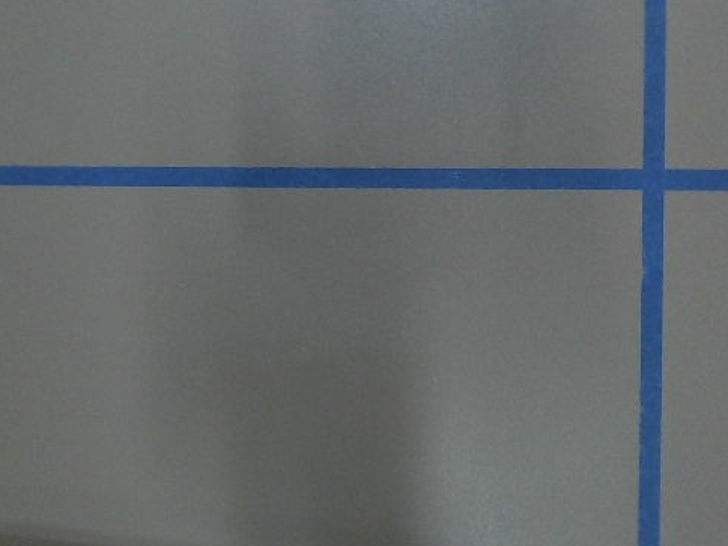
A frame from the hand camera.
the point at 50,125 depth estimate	0.36 m.
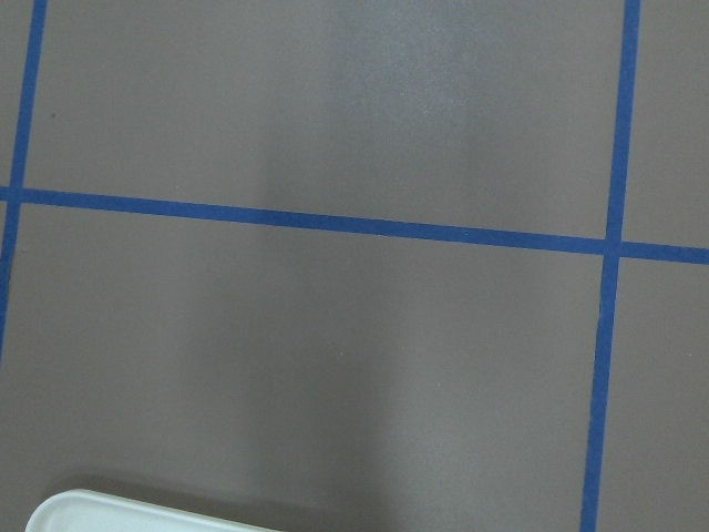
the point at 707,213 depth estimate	0.32 m.
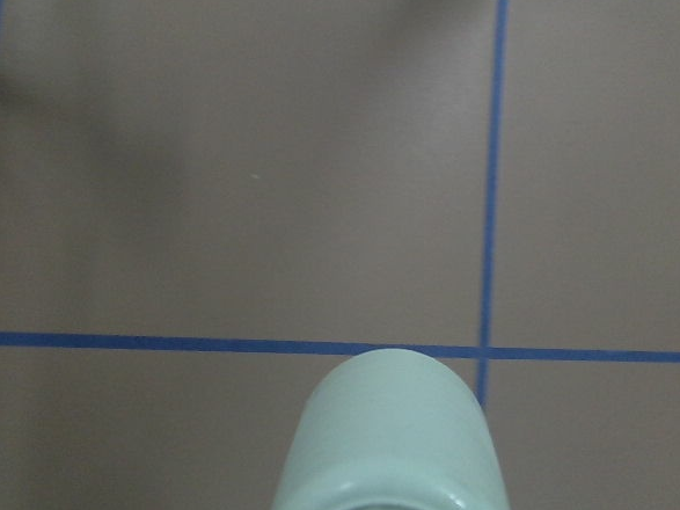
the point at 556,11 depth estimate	0.51 m.
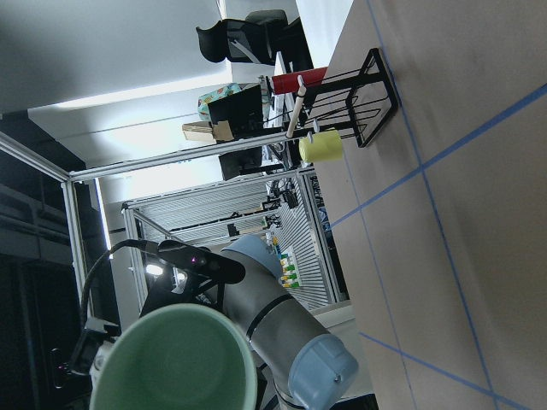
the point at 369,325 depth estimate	1.30 m.
